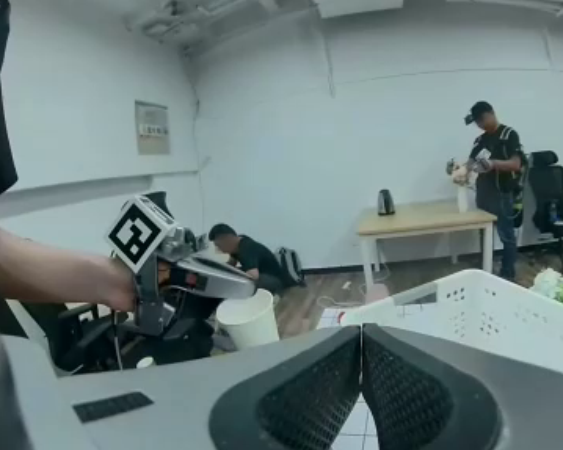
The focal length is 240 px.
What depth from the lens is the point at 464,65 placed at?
165.3 cm

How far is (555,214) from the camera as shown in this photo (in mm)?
1319

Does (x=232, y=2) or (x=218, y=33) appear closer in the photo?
(x=232, y=2)

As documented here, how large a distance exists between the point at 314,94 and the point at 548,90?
8.914 feet

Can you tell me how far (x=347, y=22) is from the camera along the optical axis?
6.723ft

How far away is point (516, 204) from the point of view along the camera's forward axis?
4.235 ft

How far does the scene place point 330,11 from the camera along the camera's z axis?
187.1 centimetres

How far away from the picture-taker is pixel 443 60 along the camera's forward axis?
5.720 feet

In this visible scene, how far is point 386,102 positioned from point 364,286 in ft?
6.384

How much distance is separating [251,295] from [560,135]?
3329 millimetres

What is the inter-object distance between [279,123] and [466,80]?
2115mm

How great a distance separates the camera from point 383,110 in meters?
2.129

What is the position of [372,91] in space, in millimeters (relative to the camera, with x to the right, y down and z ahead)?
(875, -1407, 2130)

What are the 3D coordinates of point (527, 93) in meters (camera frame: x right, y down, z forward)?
(2.503, -1.446, 1.399)

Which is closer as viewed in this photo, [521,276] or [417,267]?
[521,276]

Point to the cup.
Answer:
(246, 320)

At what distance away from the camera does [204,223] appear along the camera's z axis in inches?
126.63
